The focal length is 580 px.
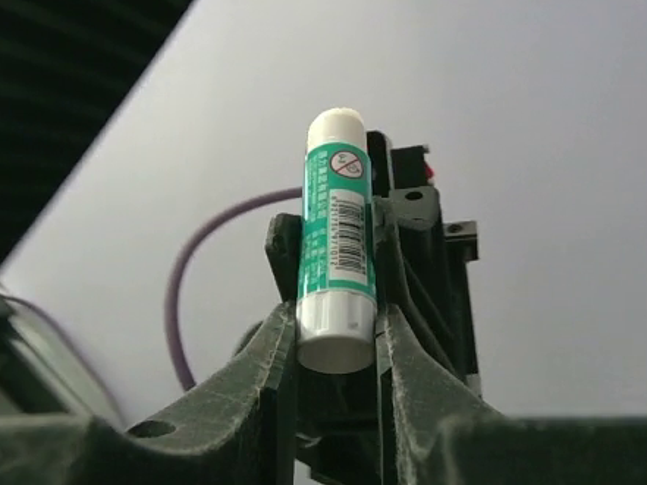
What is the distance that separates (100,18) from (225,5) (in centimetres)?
279.5

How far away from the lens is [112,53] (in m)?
3.328

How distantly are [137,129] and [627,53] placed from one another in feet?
2.016

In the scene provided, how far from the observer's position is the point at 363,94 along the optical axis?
68.5 cm

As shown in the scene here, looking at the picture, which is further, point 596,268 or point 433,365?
point 596,268

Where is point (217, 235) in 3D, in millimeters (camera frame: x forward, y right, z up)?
(761, -136, 9)

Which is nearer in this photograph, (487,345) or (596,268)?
(596,268)

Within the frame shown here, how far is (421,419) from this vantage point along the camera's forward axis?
0.246ft

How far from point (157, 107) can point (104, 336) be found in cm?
32.8

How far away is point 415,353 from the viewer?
4.18 inches

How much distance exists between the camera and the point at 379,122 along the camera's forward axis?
2.232 feet

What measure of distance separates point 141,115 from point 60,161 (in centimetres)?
307.7

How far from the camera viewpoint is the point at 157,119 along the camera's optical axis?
0.787 metres

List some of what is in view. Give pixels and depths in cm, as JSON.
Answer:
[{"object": "glue stick", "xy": [338, 239], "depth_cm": 14.1}]

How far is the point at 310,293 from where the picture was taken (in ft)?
0.440

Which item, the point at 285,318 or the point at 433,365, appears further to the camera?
the point at 285,318

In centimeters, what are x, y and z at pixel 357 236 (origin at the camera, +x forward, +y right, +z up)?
(14.3, 0.8, 0.1)

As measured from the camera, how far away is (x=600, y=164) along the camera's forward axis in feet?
1.964
